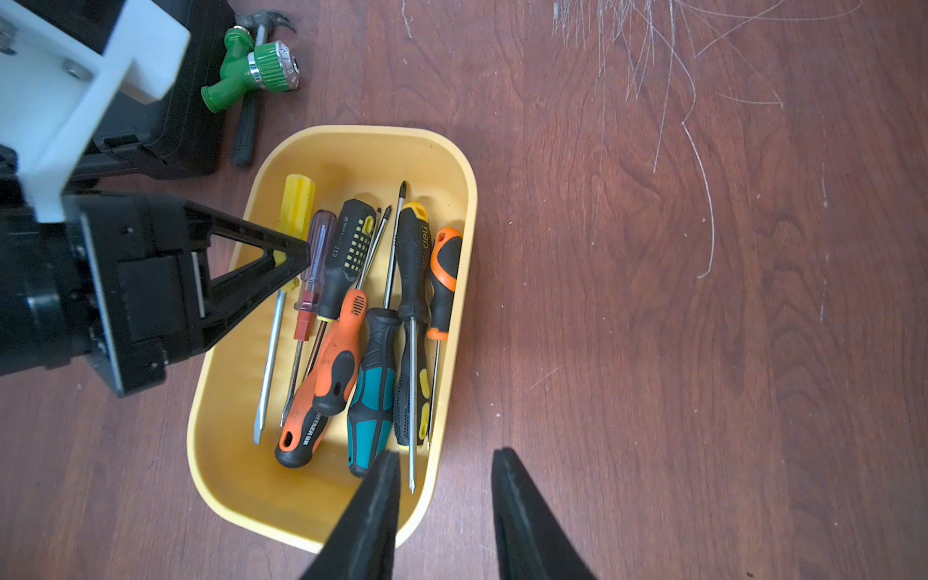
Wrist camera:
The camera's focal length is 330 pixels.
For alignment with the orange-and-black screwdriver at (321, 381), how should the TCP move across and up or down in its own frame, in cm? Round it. 9 cm to the left / 6 cm down
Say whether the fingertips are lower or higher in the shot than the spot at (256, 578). higher
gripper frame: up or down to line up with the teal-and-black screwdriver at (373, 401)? down
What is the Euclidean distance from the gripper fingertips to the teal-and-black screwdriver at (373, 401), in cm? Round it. 14 cm
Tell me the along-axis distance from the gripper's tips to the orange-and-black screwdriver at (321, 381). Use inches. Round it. 4 in
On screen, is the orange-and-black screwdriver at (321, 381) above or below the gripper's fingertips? above
